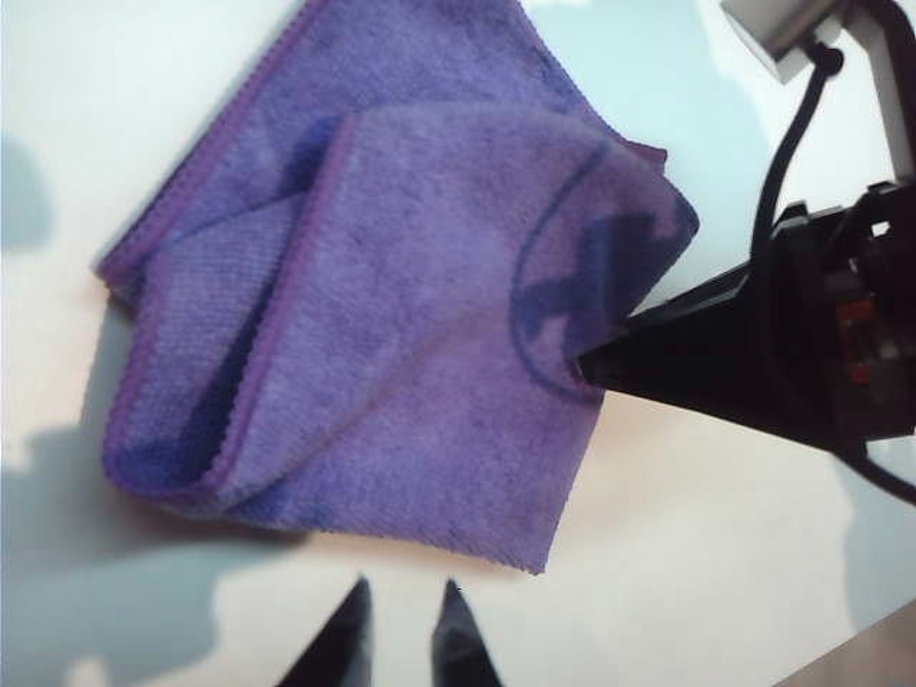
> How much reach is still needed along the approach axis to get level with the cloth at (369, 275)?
The approach-axis offset between the TCP and the cloth at (369, 275) is 89 millimeters.
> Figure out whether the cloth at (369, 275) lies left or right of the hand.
In the photo, the cloth at (369, 275) is found to the left of the gripper.
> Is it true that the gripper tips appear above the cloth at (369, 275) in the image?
No.
